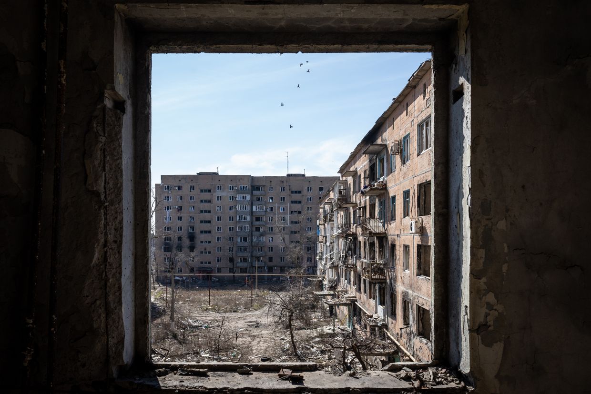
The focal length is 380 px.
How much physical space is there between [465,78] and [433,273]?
135 cm

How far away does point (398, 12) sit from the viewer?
8.00 feet

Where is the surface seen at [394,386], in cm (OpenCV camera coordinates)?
(63, 120, 239)

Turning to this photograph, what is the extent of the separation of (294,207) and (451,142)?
4999 cm

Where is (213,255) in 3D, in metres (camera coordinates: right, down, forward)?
(-11.31, 8.07, 51.94)

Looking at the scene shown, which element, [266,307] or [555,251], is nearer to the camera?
[555,251]

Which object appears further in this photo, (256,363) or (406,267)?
(406,267)

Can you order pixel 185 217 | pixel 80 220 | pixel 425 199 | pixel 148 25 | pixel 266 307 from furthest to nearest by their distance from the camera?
pixel 185 217, pixel 266 307, pixel 425 199, pixel 148 25, pixel 80 220

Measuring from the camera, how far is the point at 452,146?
261 cm

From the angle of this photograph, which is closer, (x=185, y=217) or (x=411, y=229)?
(x=411, y=229)

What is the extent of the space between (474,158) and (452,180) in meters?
0.30

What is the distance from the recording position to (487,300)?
2.29 meters

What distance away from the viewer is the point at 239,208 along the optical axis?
52156 mm

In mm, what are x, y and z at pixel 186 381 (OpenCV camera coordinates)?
(-710, 1206, 2461)

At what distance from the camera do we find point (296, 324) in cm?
2506

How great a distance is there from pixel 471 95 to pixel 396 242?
1547cm

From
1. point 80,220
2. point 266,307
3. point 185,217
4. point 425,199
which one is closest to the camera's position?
point 80,220

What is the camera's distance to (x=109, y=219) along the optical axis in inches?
91.9

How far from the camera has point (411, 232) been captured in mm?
15031

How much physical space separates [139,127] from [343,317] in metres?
27.0

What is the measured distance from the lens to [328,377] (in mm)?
2545

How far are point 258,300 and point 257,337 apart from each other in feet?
43.4

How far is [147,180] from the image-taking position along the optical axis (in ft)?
8.84
